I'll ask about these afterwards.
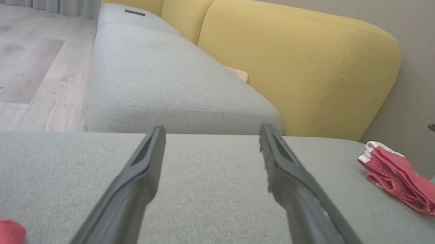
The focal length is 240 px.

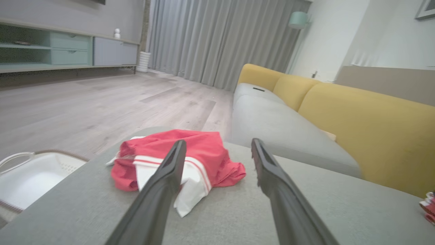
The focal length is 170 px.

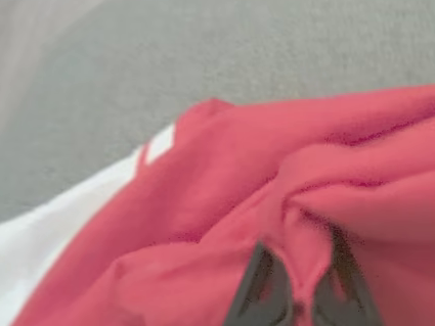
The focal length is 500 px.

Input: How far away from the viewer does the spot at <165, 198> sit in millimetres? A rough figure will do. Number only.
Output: 137
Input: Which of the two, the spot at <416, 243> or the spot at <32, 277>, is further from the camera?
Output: spot at <32, 277>
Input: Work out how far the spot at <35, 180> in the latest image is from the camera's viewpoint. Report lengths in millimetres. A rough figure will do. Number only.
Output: 231
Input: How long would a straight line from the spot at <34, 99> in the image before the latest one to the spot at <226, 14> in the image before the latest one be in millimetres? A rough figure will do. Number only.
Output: 3386
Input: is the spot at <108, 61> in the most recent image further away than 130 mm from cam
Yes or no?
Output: yes
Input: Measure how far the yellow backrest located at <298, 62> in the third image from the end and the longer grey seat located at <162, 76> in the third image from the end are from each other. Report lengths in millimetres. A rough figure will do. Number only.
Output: 464
